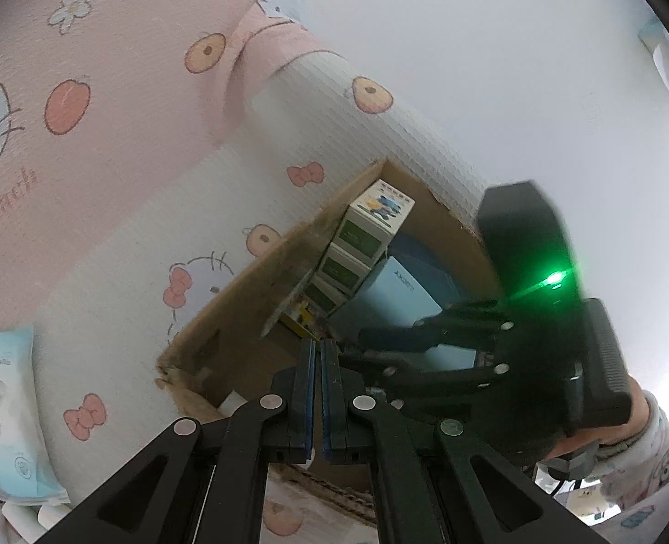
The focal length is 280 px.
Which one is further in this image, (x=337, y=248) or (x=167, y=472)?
(x=337, y=248)

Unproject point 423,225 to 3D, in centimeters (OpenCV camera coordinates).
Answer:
(11.1, -5.8, 33.1)

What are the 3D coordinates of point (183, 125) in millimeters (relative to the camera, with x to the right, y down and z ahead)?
(-228, -225, 338)

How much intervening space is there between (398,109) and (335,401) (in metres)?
0.343

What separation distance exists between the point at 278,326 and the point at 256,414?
271mm

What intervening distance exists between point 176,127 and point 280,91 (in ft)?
0.549

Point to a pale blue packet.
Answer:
(9,410)

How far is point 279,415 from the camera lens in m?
0.073

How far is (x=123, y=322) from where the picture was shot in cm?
24.6

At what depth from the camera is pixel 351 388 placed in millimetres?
91

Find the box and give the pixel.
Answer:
[238,318]

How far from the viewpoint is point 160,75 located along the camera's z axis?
26.0cm

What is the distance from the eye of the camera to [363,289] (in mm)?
280

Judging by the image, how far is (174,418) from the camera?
22.8 cm

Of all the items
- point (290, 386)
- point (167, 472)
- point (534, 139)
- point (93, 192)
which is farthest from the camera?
point (534, 139)

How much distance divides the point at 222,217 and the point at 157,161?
13.8 cm

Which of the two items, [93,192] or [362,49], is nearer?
[93,192]

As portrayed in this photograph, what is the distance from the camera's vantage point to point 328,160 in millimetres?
365

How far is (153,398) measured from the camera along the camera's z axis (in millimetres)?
227
